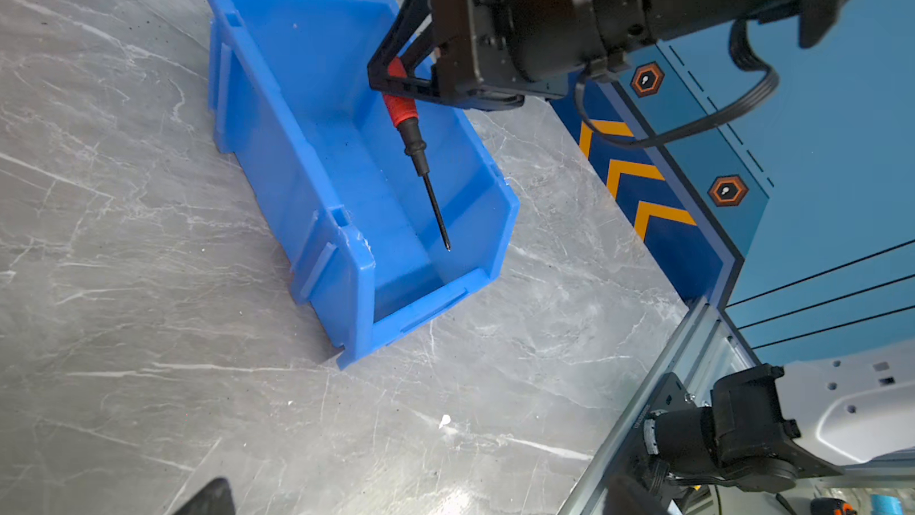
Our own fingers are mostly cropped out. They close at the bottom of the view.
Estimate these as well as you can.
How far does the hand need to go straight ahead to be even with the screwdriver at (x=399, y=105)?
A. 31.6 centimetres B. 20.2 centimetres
B. 20.2 centimetres
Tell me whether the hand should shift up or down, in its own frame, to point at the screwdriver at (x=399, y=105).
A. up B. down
A. up
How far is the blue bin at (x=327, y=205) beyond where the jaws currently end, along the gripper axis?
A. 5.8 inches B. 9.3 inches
A. 5.8 inches
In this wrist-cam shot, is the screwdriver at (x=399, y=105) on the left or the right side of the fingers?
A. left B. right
A. left
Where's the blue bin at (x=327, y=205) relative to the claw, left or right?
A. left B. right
A. left
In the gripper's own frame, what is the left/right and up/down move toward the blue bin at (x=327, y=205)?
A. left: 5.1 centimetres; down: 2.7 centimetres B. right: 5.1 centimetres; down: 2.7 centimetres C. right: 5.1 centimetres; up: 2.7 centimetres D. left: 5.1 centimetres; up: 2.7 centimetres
D. left: 5.1 centimetres; up: 2.7 centimetres
